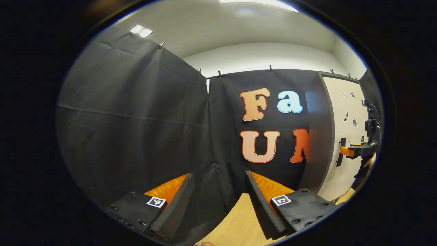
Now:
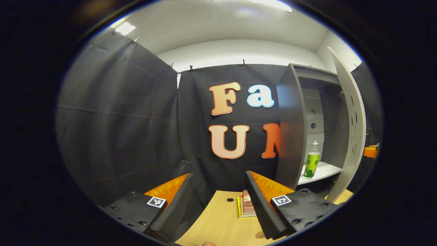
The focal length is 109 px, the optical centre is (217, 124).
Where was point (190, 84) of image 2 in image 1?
[220, 90]
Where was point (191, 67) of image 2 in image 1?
[219, 73]
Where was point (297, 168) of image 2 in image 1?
[323, 172]
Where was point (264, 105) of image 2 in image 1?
[293, 111]
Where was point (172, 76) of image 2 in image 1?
[202, 81]
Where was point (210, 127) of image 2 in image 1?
[242, 133]
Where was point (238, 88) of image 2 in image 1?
[268, 94]
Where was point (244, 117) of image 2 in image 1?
[275, 123]
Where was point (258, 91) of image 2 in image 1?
[287, 96]
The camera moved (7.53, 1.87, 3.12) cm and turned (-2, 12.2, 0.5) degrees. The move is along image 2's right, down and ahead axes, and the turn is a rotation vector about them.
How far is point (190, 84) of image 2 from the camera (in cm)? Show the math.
Match in image 1: (220, 90)
Lens distortion: too large to triangulate
Depth ~ 105.4 cm
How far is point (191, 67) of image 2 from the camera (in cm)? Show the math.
Match in image 1: (219, 73)
Lens distortion: too large to triangulate
Depth ~ 107.9 cm
